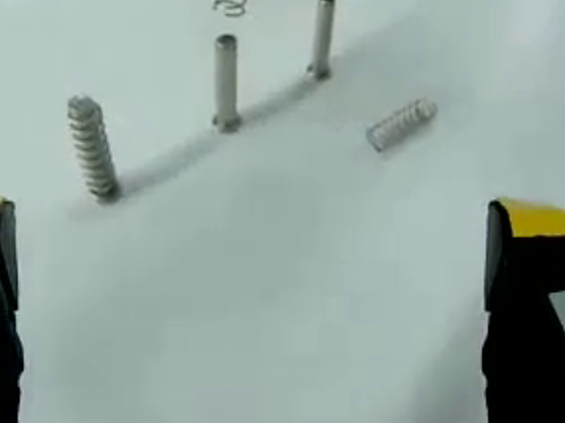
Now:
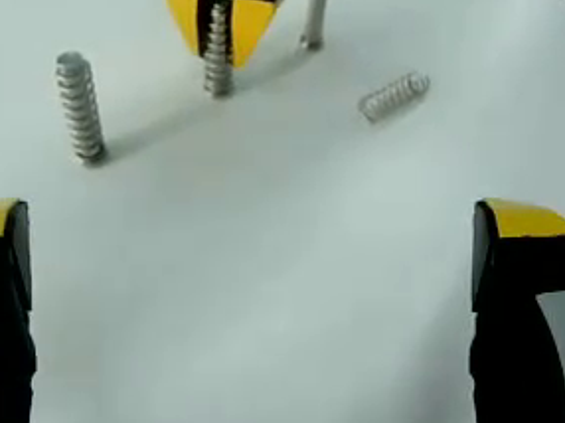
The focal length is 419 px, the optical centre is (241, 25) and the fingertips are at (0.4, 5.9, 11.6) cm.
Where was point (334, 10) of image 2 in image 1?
[340, 40]
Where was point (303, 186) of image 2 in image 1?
[312, 217]
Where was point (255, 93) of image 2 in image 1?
[264, 126]
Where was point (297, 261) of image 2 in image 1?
[307, 289]
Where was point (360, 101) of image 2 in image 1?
[368, 131]
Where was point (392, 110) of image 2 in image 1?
[400, 138]
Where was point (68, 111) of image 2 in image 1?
[80, 152]
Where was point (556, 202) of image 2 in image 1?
out of view
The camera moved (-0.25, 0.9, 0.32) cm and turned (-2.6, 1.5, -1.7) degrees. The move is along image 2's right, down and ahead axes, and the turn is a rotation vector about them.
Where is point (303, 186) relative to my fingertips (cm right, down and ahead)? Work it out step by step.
Same point in image 1: (312, 217)
Lens distortion: too large to triangulate
Depth by eye ≈ 18.3 cm
Right of the camera ≈ 2.8 cm
Down from the camera ≈ 7.5 cm
Offset = (right, down, depth) - fingertips = (2.8, 7.5, 18.3) - (0.4, 5.9, 11.6) = (2.4, 1.6, 6.7) cm
Between the fingers? no
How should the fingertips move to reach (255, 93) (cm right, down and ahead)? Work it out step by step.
Same point in image 1: (264, 126)
Lens distortion: too large to triangulate
Depth by eye ≈ 24.4 cm
Right of the camera = (x - centre x) × depth / focal length = (255 - 241) × 24.4 / 419 = 0.8 cm
Down from the camera = (y - centre y) × depth / focal length = (93 - 25) × 24.4 / 419 = 4.0 cm
Offset = (right, down, depth) - fingertips = (0.8, 4.0, 24.4) - (0.4, 5.9, 11.6) = (0.4, -1.9, 12.8) cm
Between the fingers? no
